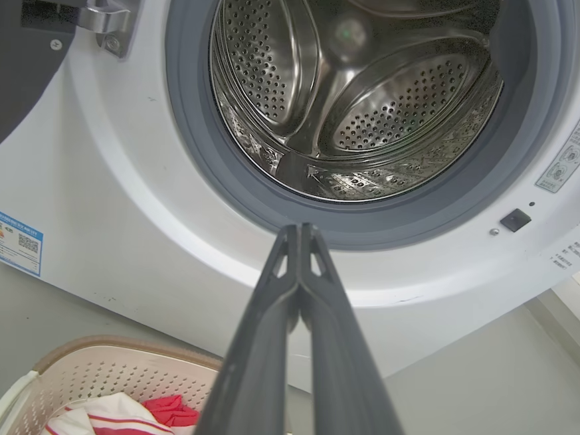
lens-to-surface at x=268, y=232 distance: 0.39 m
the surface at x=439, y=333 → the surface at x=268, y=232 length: 0.27 m
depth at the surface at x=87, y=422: 0.39 m
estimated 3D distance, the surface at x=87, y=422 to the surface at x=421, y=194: 0.48 m
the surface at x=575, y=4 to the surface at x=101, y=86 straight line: 0.39 m
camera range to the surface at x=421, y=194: 0.38 m
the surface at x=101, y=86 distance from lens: 0.31 m
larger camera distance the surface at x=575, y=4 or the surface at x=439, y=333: the surface at x=439, y=333
